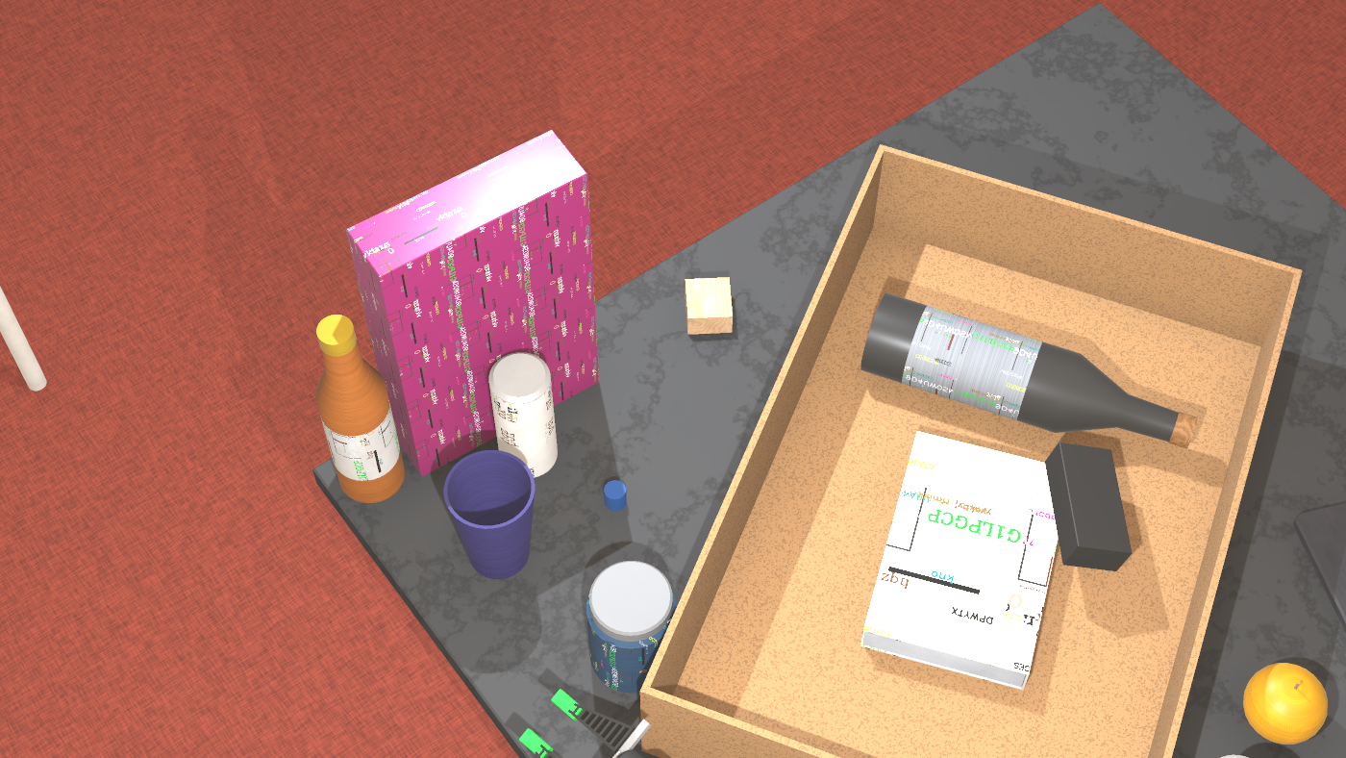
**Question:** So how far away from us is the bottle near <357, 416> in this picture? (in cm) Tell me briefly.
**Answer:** It's roughly 162 centimeters from the lens.

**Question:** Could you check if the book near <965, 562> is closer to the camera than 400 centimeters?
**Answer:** yes

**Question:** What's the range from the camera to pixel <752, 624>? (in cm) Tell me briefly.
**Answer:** Roughly 167 centimeters.

